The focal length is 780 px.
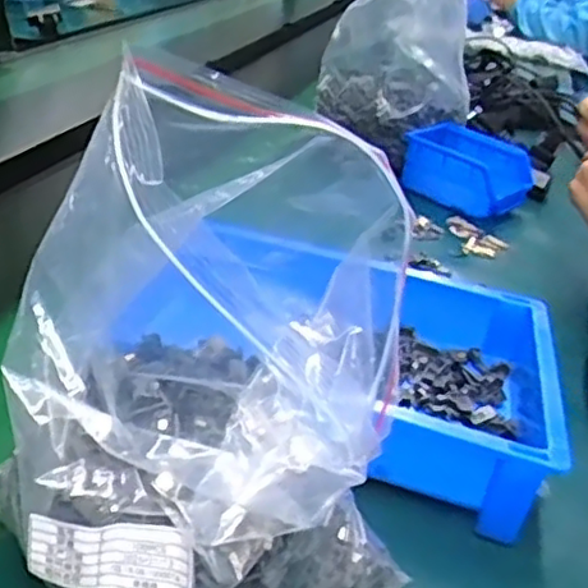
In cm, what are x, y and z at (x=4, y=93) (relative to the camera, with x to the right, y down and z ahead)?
(-50.1, -34.6, 131.2)

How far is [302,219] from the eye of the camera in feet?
1.259

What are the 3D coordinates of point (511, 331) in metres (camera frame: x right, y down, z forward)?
(0.174, 0.030, 0.640)

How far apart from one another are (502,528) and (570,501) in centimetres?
6.7

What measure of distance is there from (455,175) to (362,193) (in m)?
0.624

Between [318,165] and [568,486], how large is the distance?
31.7 cm

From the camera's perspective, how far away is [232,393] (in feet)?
1.311

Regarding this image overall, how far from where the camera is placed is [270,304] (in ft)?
1.370

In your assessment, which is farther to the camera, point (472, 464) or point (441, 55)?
point (441, 55)

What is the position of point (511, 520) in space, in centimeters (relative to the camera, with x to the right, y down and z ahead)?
(13.2, 13.8, 49.0)

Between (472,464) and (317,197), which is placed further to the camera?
(472,464)

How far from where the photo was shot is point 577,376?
67.3cm

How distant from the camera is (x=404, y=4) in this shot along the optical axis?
1.051 m

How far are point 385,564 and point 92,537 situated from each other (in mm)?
185

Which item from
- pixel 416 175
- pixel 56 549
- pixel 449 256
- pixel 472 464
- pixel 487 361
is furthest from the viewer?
pixel 416 175

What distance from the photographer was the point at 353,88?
1053mm

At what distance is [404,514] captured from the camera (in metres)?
0.488

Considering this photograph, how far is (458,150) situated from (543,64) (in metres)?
1.175

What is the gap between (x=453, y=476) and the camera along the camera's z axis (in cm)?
48.8

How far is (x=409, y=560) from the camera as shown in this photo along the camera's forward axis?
1.510ft

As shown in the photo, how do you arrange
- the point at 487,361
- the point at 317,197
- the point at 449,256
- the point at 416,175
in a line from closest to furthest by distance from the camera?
the point at 317,197 → the point at 487,361 → the point at 449,256 → the point at 416,175

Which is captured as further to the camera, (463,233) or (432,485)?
(463,233)

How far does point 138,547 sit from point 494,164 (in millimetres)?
769
